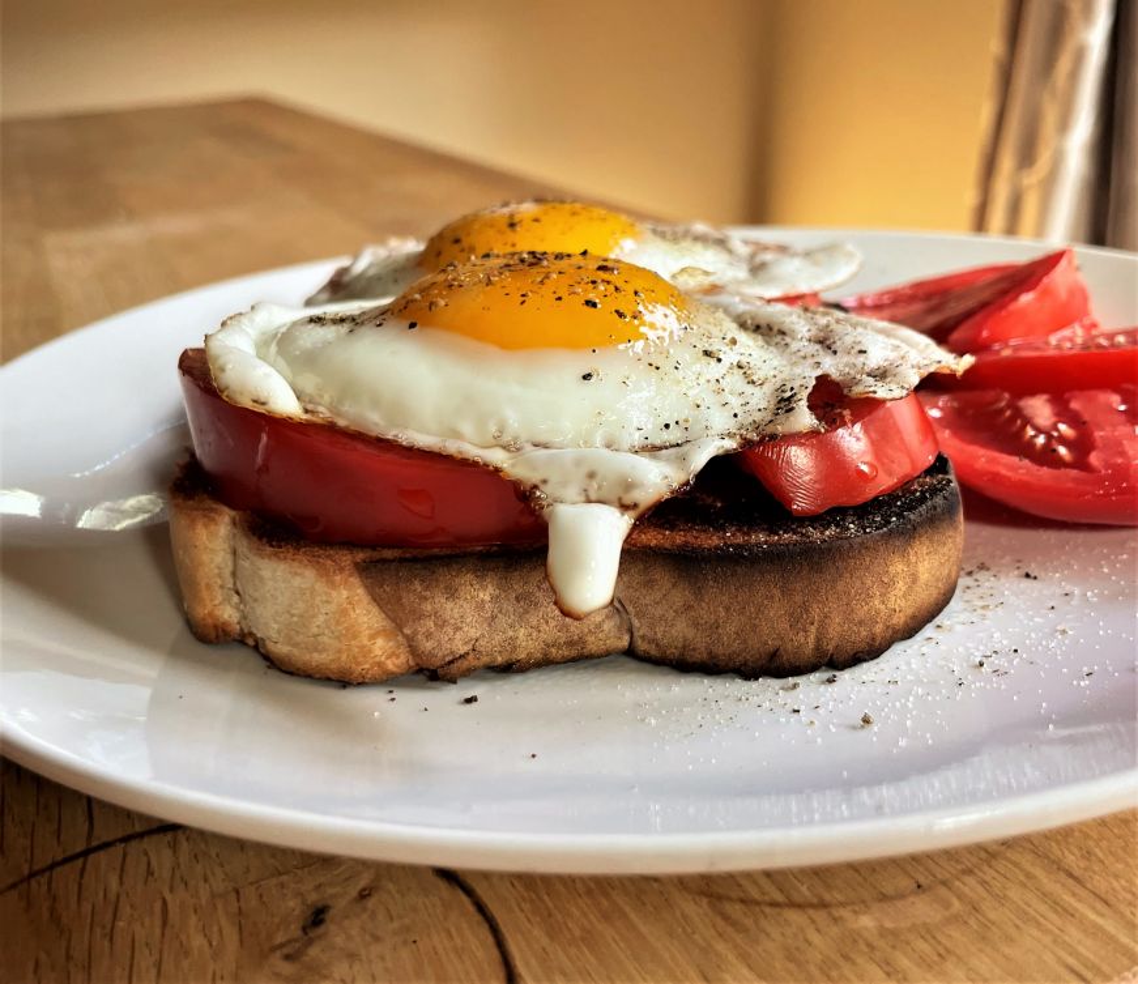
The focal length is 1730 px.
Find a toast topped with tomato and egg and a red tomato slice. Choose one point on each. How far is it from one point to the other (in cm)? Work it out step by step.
Toast topped with tomato and egg: at (563, 458), depth: about 23.8 cm
Red tomato slice: at (345, 477), depth: about 24.5 cm
Offset in the image plane: about 3.1 cm
Depth offset = 24.5 - 23.8 = 0.7 cm
Distance = sqrt(offset in the image plane^2 + depth offset^2) = sqrt(3.1^2 + 0.7^2) = 3.2 cm
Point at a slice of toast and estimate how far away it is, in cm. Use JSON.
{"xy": [510, 609], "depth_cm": 25.1}
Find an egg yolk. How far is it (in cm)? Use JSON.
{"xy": [545, 302], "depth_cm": 25.6}
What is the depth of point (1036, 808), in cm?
19.7
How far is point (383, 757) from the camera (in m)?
0.23
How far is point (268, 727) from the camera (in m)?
0.23
